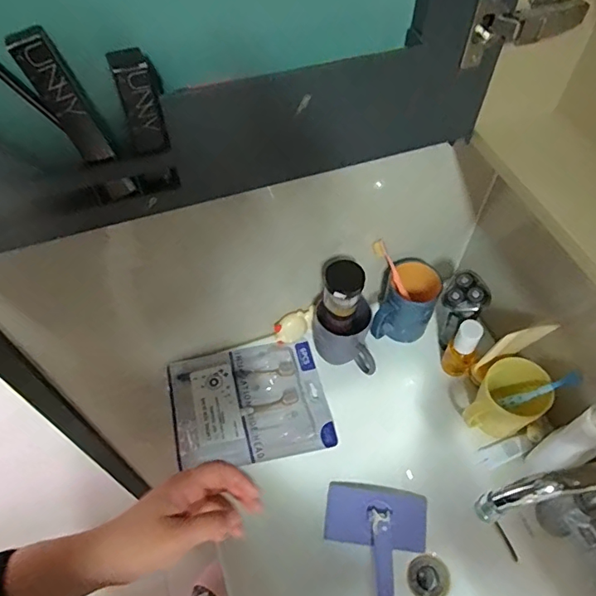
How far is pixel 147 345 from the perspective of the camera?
719 mm

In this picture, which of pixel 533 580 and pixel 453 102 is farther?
pixel 533 580

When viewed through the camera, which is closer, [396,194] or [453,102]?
[453,102]

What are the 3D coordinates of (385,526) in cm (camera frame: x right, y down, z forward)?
(13.0, 33.8, 69.9)

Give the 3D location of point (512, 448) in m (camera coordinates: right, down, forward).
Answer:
(0.306, 0.215, 0.672)

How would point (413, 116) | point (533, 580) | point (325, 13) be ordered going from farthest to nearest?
point (533, 580), point (413, 116), point (325, 13)

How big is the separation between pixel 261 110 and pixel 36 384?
45.8cm

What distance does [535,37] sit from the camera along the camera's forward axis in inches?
16.89

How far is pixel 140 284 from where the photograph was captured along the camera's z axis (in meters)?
0.670

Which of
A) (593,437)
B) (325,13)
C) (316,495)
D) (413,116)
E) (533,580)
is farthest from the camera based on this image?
(316,495)

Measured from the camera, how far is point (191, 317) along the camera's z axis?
727mm

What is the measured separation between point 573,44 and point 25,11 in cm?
46.4

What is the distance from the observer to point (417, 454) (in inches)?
30.33

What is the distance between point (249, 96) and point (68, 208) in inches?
6.33

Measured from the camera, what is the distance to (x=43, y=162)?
0.353 m

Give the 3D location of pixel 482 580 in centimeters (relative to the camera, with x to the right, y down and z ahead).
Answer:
(26.6, 40.8, 67.4)

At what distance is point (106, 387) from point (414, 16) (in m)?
0.594

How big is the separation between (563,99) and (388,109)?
0.226 meters

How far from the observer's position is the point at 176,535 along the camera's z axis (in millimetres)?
373

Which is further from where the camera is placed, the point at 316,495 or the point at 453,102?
the point at 316,495

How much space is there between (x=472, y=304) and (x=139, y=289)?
451mm

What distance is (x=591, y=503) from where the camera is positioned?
53.0 centimetres

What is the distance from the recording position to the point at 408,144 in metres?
0.473
